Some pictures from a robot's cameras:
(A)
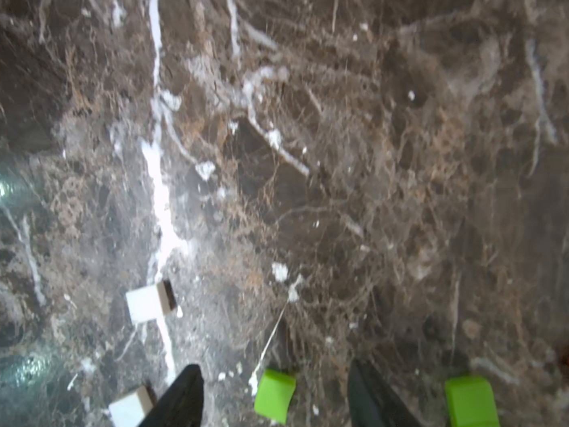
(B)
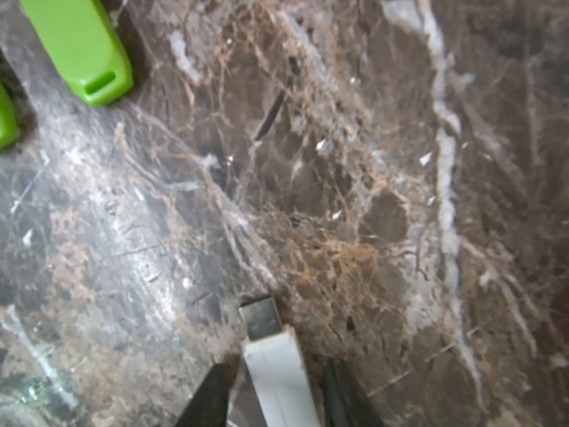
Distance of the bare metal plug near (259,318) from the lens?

94 mm

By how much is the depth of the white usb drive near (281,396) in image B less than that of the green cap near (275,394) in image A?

43 mm

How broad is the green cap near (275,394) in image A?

17 mm

